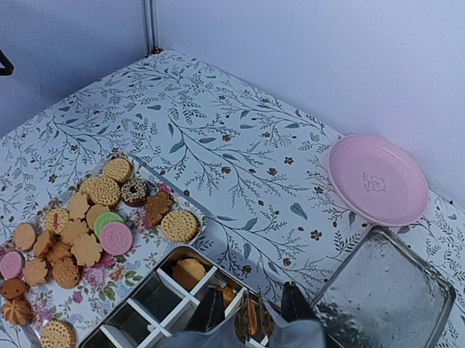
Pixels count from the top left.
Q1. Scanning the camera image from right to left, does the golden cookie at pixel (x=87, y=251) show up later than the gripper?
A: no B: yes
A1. B

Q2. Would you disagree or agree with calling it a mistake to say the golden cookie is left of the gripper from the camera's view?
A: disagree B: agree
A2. A

